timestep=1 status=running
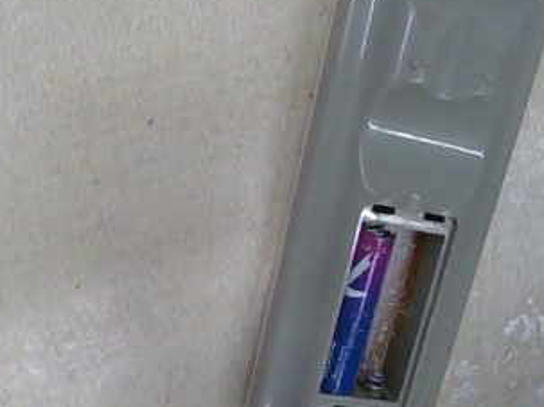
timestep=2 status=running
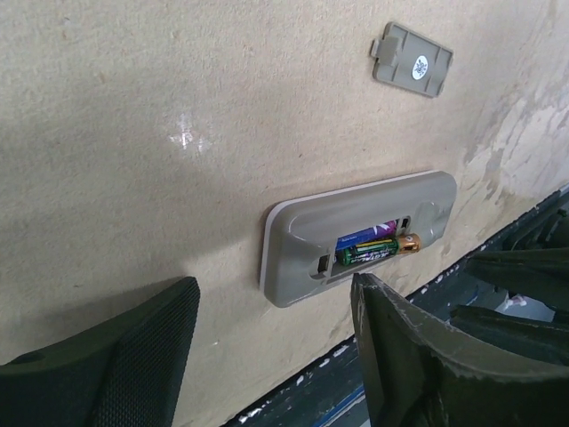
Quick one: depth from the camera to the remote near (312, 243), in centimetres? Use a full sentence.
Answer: The camera is separated from the remote near (312, 243) by 15.8 centimeters.
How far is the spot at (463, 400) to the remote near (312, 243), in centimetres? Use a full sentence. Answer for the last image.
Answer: Measured in 3D, the distance from the spot at (463, 400) to the remote near (312, 243) is 10.1 centimeters.
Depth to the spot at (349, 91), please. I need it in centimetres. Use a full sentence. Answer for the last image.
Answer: In camera coordinates, the spot at (349, 91) has a depth of 16.3 centimeters.
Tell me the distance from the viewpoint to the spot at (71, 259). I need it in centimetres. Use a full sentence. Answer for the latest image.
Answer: The spot at (71, 259) is at a depth of 12.0 centimeters.
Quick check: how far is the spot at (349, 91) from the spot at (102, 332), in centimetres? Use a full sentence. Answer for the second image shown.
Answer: The distance from the spot at (349, 91) to the spot at (102, 332) is 12.9 centimeters.
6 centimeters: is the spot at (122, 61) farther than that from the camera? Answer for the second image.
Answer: yes
